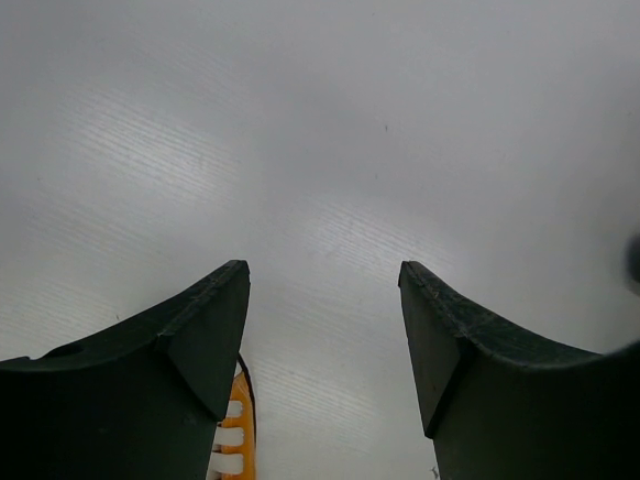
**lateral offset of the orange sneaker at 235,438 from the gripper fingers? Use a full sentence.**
The lateral offset of the orange sneaker at 235,438 from the gripper fingertips is 0.064 metres to the left.

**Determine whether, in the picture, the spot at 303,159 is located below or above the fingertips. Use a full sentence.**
In the picture, the spot at 303,159 is above the fingertips.

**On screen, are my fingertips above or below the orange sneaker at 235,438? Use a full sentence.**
The fingertips appear above the orange sneaker at 235,438 in the image.

